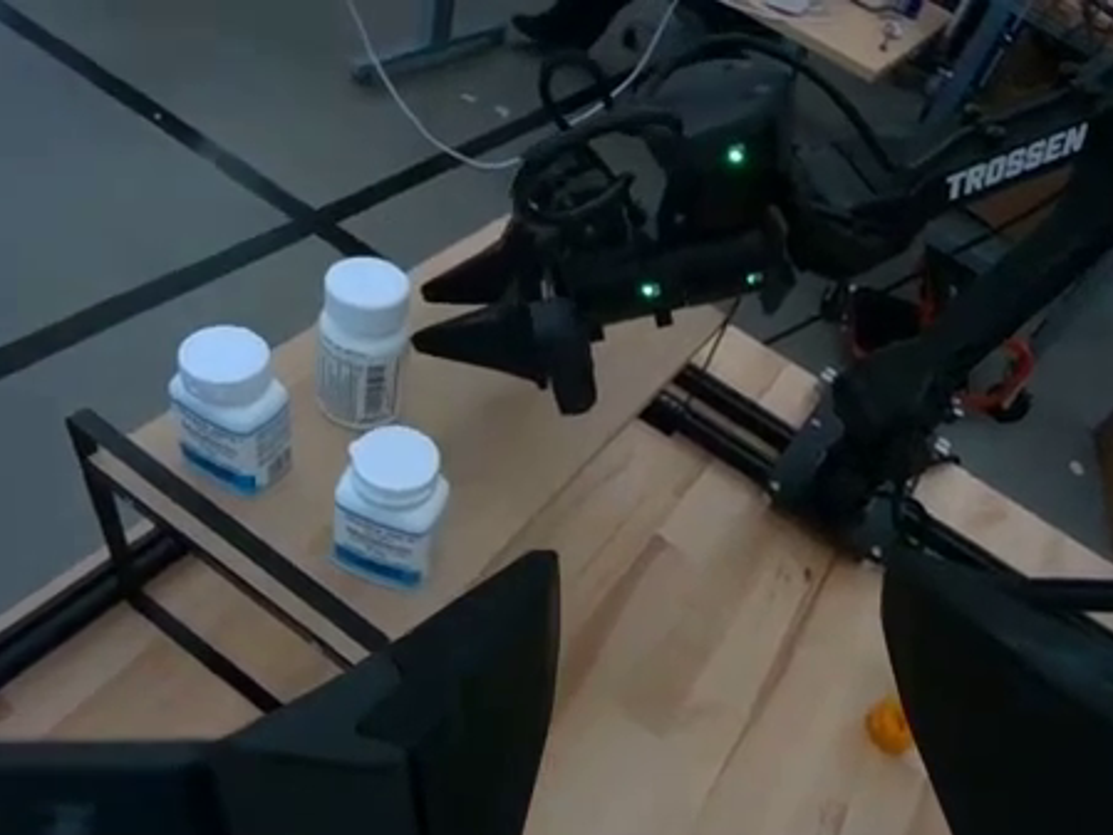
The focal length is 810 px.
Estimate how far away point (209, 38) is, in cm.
255.3
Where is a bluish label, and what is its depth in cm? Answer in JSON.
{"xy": [368, 568], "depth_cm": 40.7}
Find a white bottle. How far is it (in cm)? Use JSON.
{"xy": [363, 335], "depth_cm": 42.4}
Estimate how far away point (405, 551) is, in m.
0.390
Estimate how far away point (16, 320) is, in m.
1.646
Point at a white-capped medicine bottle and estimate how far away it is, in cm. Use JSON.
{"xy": [224, 392], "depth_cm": 37.5}
